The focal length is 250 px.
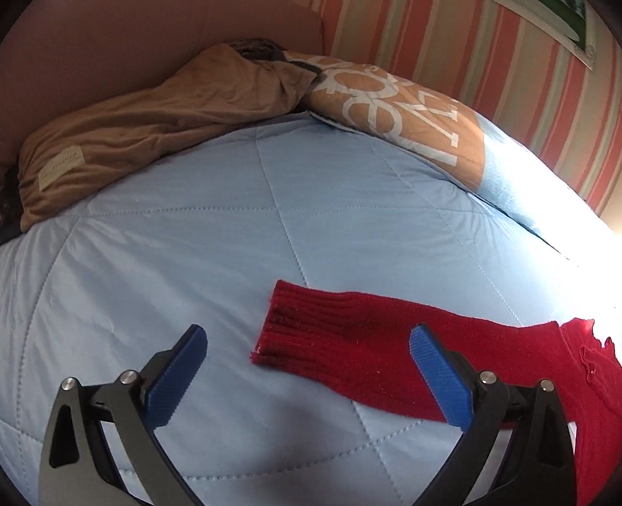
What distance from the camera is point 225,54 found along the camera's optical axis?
0.496 m

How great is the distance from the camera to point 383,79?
509 mm

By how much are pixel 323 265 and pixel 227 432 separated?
0.521 feet

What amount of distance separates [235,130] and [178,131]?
124 millimetres

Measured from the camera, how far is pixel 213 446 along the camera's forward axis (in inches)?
3.87

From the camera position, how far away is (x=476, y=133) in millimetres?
445

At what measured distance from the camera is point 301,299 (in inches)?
7.15

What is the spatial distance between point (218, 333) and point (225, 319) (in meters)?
0.013

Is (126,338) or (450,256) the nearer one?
(126,338)

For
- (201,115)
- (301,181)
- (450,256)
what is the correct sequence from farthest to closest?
1. (201,115)
2. (301,181)
3. (450,256)

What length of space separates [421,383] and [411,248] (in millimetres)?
166

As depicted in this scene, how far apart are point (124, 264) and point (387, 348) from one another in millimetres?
226

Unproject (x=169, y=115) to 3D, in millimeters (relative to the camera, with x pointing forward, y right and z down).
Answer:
(328, -242, -236)

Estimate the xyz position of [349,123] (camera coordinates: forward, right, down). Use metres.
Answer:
(0.540, 0.095, -0.313)

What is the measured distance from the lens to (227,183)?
0.299 m

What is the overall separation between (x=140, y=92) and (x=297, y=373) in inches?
25.02

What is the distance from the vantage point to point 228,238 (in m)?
0.226

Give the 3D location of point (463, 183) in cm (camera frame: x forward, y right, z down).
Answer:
(48.9, 35.9, -16.3)

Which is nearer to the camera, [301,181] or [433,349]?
[433,349]

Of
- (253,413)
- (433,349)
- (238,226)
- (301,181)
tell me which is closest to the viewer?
(433,349)

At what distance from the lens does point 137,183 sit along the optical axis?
0.265 metres

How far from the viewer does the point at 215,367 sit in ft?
0.445

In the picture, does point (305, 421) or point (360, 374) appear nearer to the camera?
point (305, 421)
